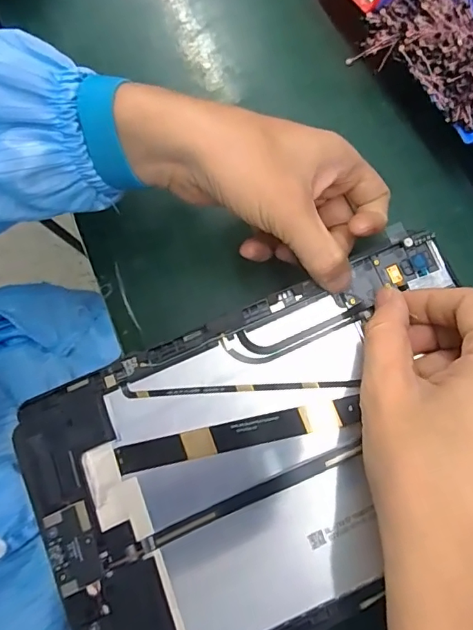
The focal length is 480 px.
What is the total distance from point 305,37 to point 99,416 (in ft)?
1.018

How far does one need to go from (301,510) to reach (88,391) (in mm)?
321

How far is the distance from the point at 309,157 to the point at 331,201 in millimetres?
47

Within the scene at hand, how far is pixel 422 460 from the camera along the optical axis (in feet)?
0.567

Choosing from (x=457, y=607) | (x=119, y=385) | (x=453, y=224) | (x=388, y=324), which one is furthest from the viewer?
(x=453, y=224)

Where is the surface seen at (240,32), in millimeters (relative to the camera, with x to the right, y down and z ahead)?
(4, -224, 365)

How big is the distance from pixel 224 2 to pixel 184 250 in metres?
0.206

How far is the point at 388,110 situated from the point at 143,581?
325 millimetres

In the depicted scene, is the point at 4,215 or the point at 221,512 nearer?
the point at 221,512

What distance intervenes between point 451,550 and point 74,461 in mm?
183

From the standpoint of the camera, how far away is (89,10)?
39.4 centimetres

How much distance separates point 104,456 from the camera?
26.6cm

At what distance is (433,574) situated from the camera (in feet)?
0.535

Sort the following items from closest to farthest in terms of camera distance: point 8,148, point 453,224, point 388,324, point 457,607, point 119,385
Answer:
1. point 457,607
2. point 388,324
3. point 8,148
4. point 119,385
5. point 453,224

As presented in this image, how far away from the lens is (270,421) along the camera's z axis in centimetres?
25.2

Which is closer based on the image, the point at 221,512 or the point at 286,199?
the point at 286,199

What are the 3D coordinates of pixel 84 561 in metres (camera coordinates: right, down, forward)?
(-0.069, 0.114, 0.256)

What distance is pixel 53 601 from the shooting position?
0.295 meters

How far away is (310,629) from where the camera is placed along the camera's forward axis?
0.237 metres

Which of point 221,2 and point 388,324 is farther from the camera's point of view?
point 221,2

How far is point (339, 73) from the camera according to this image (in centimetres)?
34.2

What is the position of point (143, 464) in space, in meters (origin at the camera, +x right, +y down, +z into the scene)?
(-0.044, 0.073, 0.263)

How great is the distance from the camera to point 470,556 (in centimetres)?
15.9
